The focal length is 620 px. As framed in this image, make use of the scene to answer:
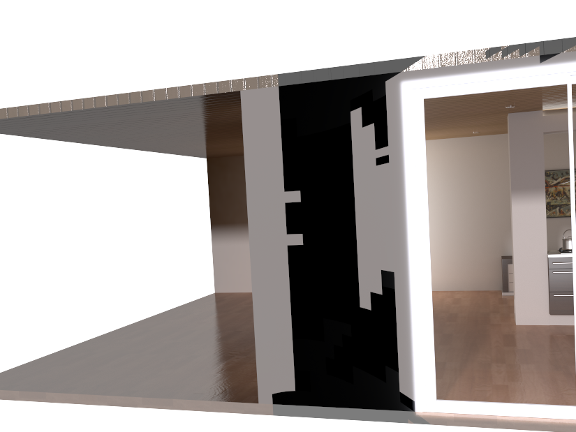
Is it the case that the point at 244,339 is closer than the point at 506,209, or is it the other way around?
the point at 244,339

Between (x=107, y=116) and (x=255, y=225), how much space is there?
211cm

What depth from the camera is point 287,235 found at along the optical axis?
17.1 feet

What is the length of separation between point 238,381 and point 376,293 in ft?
6.21

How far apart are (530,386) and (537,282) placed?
8.89 ft

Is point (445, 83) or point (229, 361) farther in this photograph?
point (229, 361)

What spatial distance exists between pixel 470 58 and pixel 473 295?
6.46 metres

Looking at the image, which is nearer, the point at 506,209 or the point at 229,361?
the point at 229,361

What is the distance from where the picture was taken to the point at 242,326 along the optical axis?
28.9ft

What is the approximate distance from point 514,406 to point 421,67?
271 centimetres

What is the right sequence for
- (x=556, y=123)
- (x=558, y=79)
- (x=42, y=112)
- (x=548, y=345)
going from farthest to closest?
1. (x=556, y=123)
2. (x=548, y=345)
3. (x=42, y=112)
4. (x=558, y=79)

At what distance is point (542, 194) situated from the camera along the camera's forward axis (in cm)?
779

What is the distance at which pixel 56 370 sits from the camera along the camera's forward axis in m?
6.87

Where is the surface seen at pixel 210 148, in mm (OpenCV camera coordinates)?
(-1285, -1120, 10290)

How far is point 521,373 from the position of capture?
229 inches

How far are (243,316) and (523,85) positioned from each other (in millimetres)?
6087

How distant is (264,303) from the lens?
5.29 meters

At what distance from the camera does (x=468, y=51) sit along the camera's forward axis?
471 centimetres

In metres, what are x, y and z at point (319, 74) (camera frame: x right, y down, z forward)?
(0.25, -1.15, 5.07)

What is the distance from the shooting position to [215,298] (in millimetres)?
11668

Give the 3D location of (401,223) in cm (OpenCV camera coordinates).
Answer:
(90, 6, 491)

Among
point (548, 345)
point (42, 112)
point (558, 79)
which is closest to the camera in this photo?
point (558, 79)

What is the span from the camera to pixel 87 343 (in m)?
8.20
